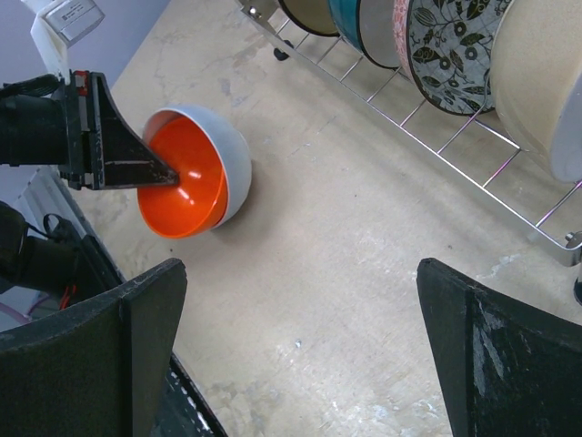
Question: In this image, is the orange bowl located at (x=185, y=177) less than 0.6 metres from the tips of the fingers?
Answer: yes

